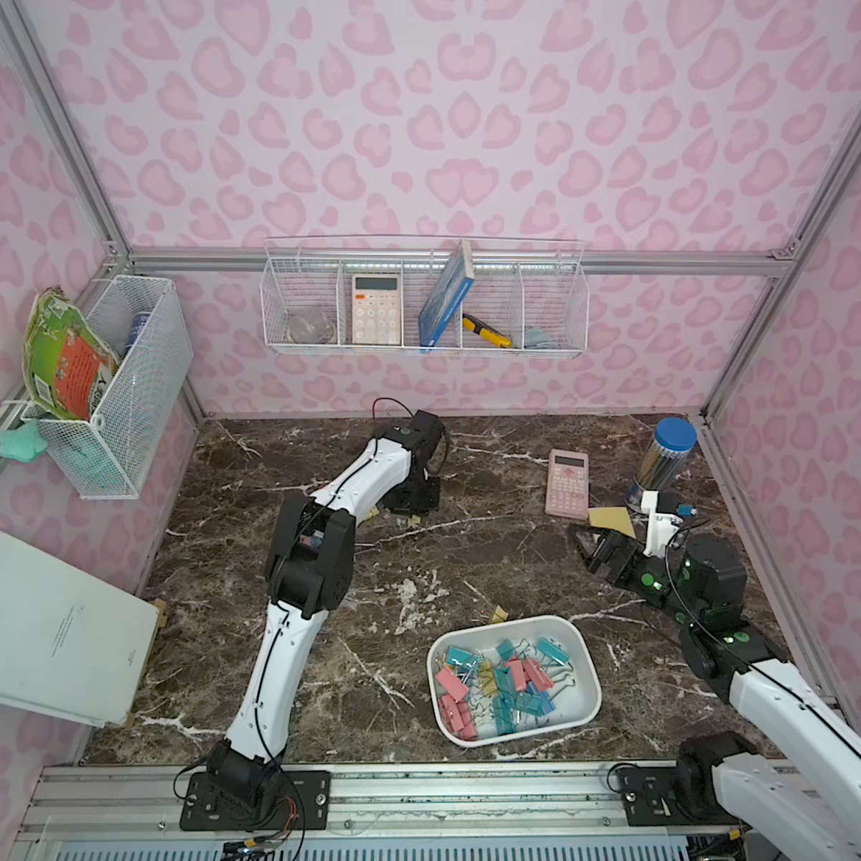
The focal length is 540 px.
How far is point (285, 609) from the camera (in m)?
0.647
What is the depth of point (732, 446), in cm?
120.5
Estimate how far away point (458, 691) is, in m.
0.809
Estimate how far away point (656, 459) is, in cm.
95.2
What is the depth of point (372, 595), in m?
0.954
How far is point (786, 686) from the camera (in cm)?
53.8
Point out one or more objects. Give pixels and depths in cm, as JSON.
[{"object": "pink binder clip", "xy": [456, 710], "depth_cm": 80.4}, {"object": "yellow binder clip cluster", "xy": [487, 678], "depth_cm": 84.5}, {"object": "white storage tray", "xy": [562, 629], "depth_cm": 85.2}, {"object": "pink calculator", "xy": [566, 469], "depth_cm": 111.2}, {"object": "pencil jar blue lid", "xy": [670, 433], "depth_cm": 92.3}, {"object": "teal binder clip", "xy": [459, 659], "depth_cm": 85.1}]
